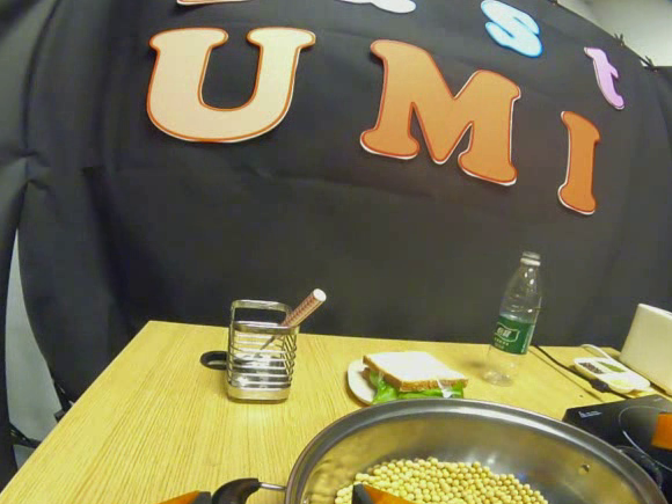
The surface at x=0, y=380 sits 41.9 centimeters from the camera.
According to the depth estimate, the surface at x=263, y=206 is 67.0 centimeters from the camera.
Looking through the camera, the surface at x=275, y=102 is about 64.6 centimeters away.
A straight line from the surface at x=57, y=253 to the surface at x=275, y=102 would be 54.0 centimeters long.
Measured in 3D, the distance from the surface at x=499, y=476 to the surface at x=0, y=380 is 77.3 centimeters.
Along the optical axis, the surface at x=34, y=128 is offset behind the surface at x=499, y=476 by 27.3 centimeters.
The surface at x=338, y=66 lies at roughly 65.4 centimeters from the camera.
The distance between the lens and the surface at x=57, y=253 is 58.2 centimeters.
